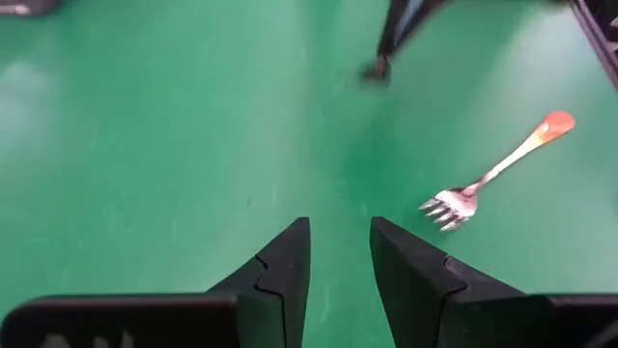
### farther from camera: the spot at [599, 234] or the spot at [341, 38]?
the spot at [341, 38]

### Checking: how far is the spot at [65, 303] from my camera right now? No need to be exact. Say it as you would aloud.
three centimetres

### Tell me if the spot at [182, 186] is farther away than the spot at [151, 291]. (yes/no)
yes

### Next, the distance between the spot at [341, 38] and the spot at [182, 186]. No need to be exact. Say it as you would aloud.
twenty-three centimetres

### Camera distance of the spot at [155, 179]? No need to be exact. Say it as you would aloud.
twenty-three centimetres

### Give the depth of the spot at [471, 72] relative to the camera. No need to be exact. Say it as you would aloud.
thirty-two centimetres

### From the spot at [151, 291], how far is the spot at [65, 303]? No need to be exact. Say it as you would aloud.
eighteen centimetres

